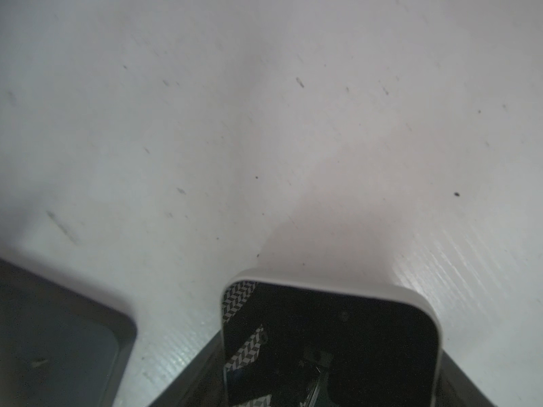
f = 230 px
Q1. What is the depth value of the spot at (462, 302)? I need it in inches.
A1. 3.0 inches

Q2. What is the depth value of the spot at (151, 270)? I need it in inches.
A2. 3.9 inches

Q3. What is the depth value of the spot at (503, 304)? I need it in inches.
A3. 2.8 inches

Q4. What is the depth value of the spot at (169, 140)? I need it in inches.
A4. 3.8 inches

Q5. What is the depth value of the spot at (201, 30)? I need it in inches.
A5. 3.6 inches

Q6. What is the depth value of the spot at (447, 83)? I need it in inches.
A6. 2.9 inches

